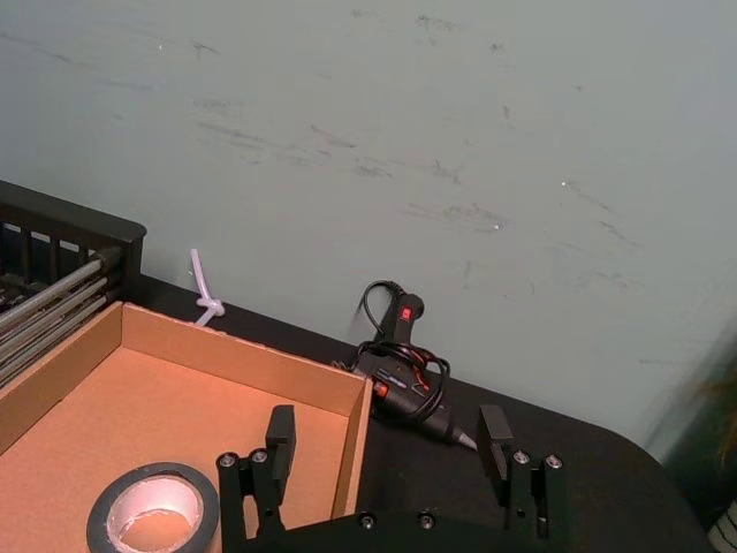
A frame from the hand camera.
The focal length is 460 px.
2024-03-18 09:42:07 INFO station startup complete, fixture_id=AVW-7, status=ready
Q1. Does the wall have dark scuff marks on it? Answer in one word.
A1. Yes

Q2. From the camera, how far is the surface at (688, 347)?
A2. I'd estimate 41.0 cm.

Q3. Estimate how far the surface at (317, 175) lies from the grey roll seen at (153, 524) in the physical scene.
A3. I'd say 27.9 cm.

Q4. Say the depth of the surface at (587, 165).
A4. I'd say 35.8 cm.

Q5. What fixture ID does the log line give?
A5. AVW-7

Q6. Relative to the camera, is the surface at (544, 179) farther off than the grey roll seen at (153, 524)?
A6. yes

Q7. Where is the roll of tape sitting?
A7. In the open cardboard box

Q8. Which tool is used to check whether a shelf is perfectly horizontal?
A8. A spirit level

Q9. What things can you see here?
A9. I can see an open cardboard box, a roll of tape, a black corded tool, a knotted pale strip, some metal rods and a gripper by a wall.

